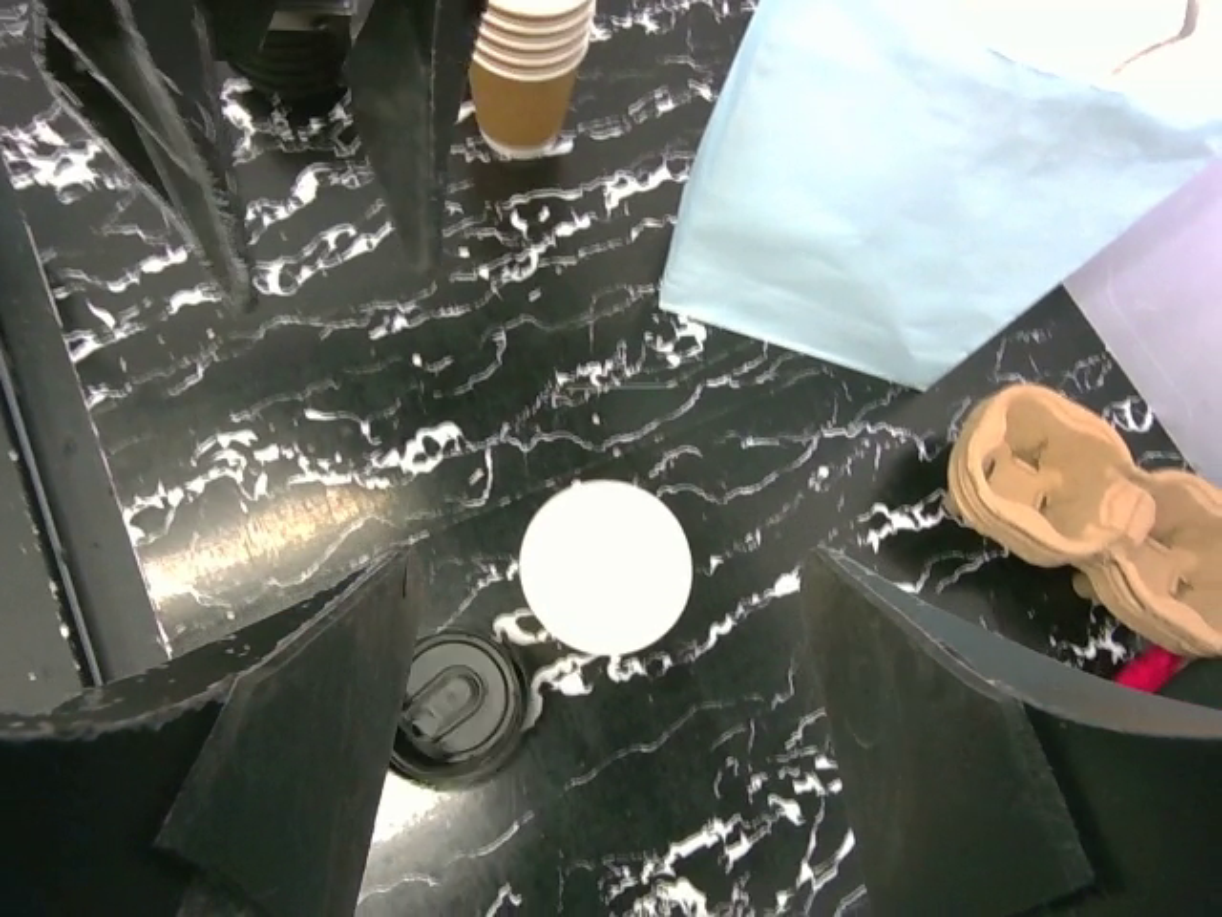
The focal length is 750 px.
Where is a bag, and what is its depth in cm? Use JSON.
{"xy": [913, 163], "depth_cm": 36.1}
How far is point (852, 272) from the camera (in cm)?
44.9
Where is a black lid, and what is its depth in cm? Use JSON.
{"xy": [464, 705], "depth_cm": 43.7}
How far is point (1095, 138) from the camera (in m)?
0.324
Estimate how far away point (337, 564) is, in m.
0.452
